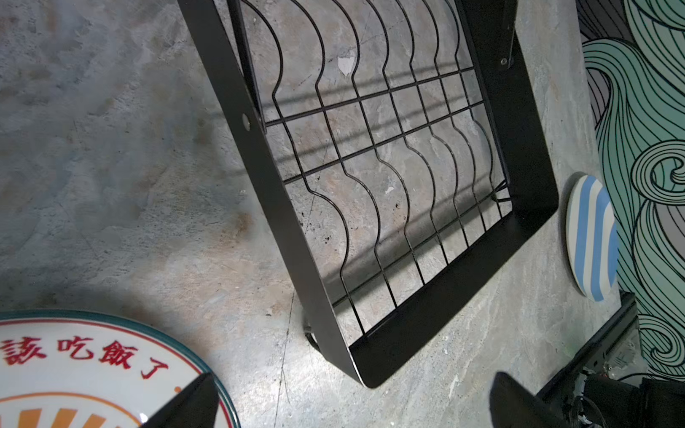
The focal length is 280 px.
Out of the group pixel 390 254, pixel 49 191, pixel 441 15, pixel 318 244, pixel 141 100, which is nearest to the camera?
pixel 49 191

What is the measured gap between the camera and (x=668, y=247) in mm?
516

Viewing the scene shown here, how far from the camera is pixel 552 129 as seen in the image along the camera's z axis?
1.444 feet

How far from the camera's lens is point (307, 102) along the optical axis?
0.222m

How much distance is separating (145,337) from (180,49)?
0.164 m

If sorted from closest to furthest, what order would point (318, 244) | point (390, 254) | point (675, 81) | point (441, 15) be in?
point (318, 244), point (390, 254), point (441, 15), point (675, 81)

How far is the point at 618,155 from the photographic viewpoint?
21.79 inches

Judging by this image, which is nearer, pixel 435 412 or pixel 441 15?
pixel 435 412

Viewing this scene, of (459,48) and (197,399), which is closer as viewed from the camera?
(197,399)

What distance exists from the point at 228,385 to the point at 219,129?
0.522 ft

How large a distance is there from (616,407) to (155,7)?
61.7 centimetres

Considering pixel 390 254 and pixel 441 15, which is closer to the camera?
pixel 390 254

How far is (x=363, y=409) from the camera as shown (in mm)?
233

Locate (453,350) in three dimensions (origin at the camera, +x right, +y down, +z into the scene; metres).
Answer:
(0.117, 0.135, 0.290)

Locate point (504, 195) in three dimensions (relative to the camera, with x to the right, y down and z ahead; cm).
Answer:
(20.0, -2.1, 34.2)

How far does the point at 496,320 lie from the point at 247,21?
37.5 cm

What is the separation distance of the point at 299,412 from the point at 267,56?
0.245 m

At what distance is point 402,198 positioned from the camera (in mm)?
261

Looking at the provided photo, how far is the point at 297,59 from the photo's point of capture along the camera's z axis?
0.722ft

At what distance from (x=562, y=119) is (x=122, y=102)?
0.578 metres

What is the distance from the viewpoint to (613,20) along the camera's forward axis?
535mm

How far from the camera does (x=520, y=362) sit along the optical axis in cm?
34.9

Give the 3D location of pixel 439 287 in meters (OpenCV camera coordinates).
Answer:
(0.087, 0.062, 0.249)
